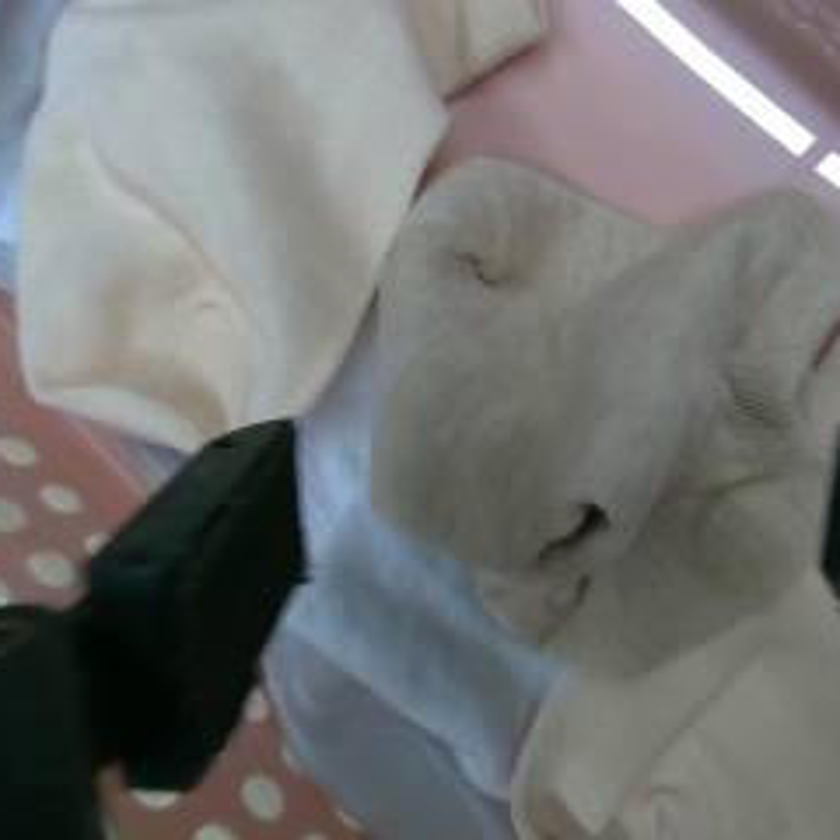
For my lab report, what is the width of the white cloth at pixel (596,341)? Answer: 3 in
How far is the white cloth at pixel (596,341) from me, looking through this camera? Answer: 5 in
